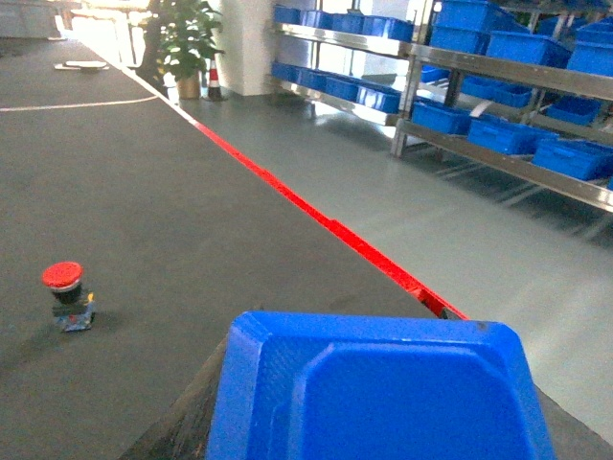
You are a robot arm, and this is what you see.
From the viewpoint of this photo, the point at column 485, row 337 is 7 centimeters away.
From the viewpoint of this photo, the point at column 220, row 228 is 68 centimeters away.
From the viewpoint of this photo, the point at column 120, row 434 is 35 centimeters away.
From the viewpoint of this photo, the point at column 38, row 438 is 34 centimeters away.
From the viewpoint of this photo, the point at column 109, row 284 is 52 centimeters away.
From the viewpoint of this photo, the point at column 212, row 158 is 95 centimeters away.
